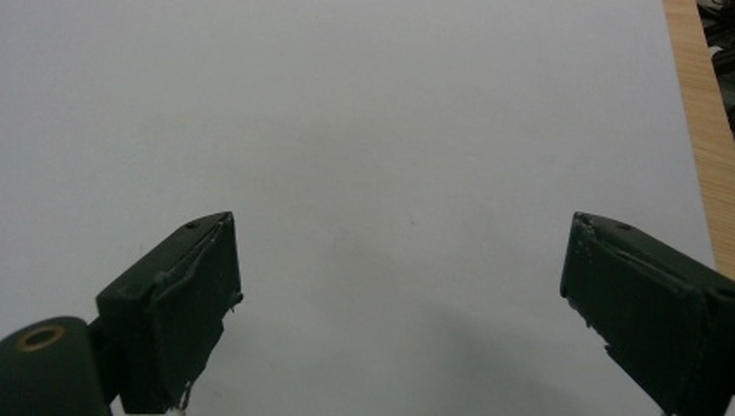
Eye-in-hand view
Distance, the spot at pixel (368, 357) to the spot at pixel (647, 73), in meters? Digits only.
0.207

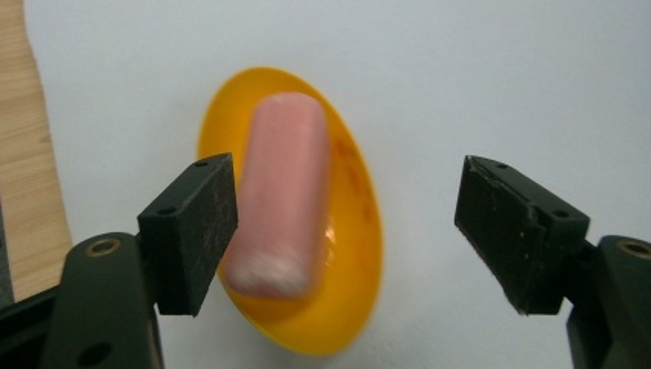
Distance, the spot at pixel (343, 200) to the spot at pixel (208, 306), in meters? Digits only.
0.088

